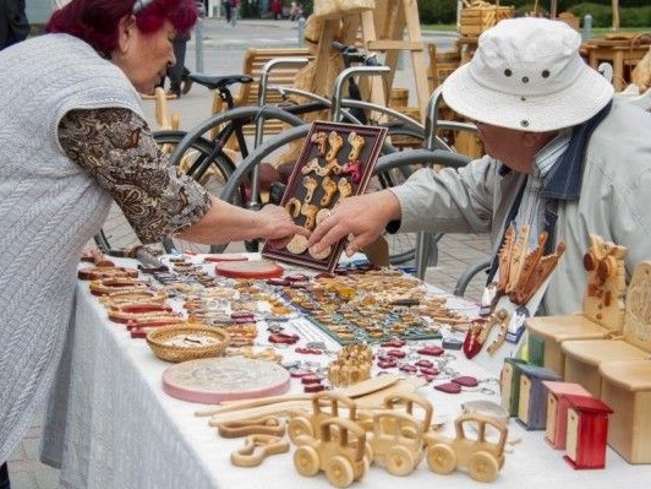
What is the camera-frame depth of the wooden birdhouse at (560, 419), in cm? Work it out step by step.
Edges: (564, 381), (564, 450)
True span across the line of sight ≈ 9.6 cm
Apparent span = 450 − 381 = 69 px
Focal length ≈ 1130 px
Depth = focal length × true span ÷ apparent span = 1130 × 9.6 ÷ 69 = 157.2 cm
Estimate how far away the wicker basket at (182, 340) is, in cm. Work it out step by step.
Edges: (149, 348), (228, 335)
True span across the line of sight ≈ 14.6 cm
Apparent span = √((228 − 149)² + (348 − 335)²) = 80 px
Depth = focal length × true span ÷ apparent span = 1130 × 14.6 ÷ 80 = 206.2 cm
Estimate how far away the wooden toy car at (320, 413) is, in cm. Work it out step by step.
Edges: (287, 432), (356, 405)
True span across the line of sight ≈ 10.3 cm
Apparent span = √((356 − 287)² + (432 − 405)²) = 74 px
Depth = focal length × true span ÷ apparent span = 1130 × 10.3 ÷ 74 = 157.3 cm
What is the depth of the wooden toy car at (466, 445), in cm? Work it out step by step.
Edges: (425, 447), (506, 447)
True span across the line of sight ≈ 10.7 cm
Apparent span = 506 − 425 = 81 px
Depth = focal length × true span ÷ apparent span = 1130 × 10.7 ÷ 81 = 149.3 cm
